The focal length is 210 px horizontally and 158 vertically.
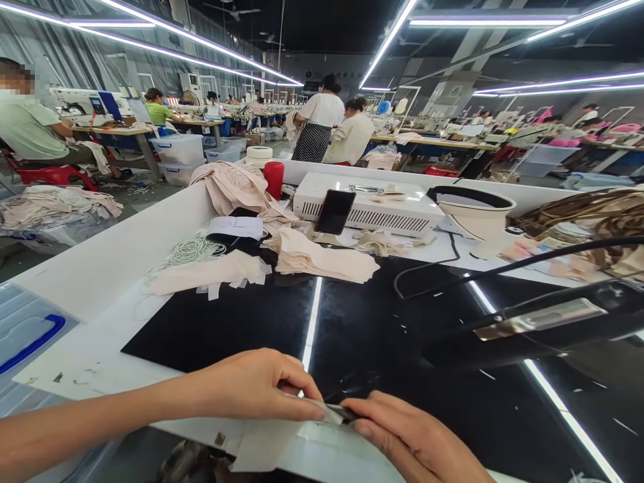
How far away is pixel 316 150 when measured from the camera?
7.439 ft

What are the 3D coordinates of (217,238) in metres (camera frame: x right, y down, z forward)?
(-0.255, -0.011, 0.466)

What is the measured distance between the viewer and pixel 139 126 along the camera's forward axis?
1.623 meters

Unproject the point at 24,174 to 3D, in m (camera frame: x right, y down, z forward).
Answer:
(-2.228, -0.689, 1.074)

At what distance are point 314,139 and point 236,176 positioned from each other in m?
2.008

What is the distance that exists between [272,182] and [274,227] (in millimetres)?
244

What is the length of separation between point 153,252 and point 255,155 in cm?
53.2

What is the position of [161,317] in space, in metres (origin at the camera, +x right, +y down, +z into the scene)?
(-0.263, 0.168, 0.293)

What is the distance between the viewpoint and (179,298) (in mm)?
319

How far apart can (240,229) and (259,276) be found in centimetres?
17.9

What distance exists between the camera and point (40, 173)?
3.672ft

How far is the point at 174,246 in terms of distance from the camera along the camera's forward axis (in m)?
0.419

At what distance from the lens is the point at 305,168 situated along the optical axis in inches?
31.19

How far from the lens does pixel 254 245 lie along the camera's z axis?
489 mm

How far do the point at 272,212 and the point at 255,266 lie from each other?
230 mm

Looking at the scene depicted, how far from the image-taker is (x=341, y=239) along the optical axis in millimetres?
605

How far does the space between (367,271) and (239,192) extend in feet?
1.327

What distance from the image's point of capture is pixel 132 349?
0.240 metres

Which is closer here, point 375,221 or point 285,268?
point 285,268
